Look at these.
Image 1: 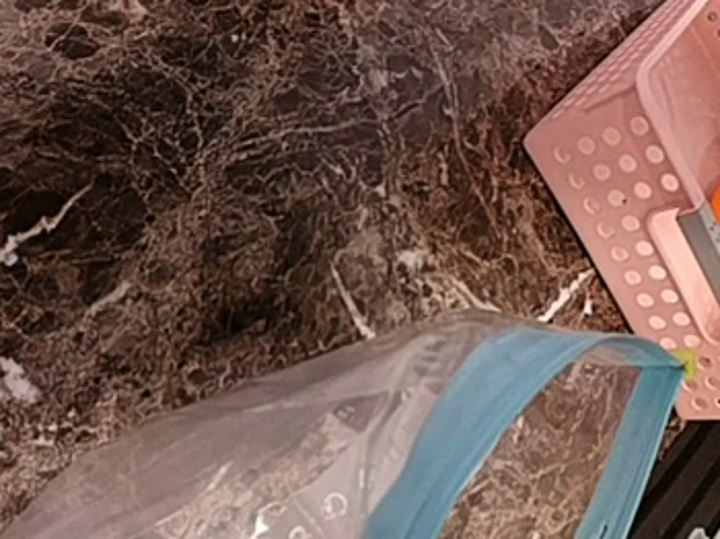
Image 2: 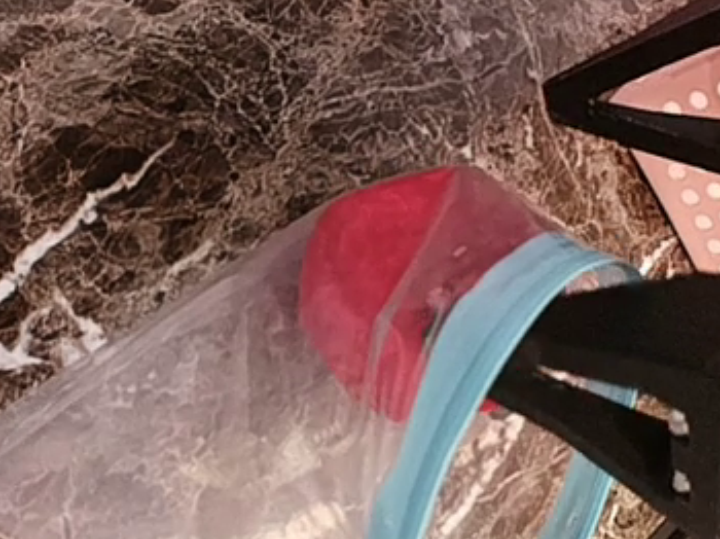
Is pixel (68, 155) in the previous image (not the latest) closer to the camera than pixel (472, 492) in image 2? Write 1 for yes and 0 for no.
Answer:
1
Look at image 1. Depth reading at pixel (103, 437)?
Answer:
approximately 211 mm
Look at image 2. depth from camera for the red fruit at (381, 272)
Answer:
approximately 171 mm
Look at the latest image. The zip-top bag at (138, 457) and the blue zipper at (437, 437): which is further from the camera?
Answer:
the zip-top bag
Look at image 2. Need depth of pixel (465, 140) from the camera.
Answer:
approximately 282 mm
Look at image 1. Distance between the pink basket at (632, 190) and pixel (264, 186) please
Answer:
approximately 170 mm
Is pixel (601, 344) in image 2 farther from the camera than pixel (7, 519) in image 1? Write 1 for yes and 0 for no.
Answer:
0
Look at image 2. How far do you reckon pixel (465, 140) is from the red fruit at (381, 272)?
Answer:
approximately 129 mm
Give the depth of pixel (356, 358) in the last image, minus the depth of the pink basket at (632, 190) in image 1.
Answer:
-137 mm
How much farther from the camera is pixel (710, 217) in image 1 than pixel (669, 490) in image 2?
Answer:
157 mm
